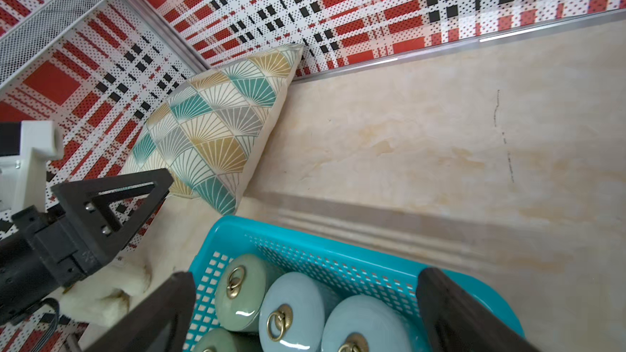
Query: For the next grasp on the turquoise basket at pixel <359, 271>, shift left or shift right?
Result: Right.
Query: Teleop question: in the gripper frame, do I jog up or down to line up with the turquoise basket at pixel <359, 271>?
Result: Down.
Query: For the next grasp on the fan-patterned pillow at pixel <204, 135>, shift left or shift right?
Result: Left.
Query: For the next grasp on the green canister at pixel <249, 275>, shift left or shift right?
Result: Left.
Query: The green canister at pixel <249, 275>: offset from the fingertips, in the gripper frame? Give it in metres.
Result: Left: 0.067 metres, down: 0.172 metres and forward: 0.140 metres.
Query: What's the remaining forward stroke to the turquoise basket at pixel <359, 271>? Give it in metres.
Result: 0.104 metres.
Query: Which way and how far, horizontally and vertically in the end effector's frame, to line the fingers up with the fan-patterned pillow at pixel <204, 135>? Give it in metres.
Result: Left: 0.191 metres and down: 0.089 metres.
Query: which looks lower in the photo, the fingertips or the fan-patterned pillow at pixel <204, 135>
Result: The fingertips.
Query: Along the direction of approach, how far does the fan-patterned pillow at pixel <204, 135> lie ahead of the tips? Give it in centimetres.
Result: 36.0 centimetres.
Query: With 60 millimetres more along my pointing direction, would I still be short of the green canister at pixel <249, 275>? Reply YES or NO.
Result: YES.
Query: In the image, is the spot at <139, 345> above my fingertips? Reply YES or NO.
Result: NO.
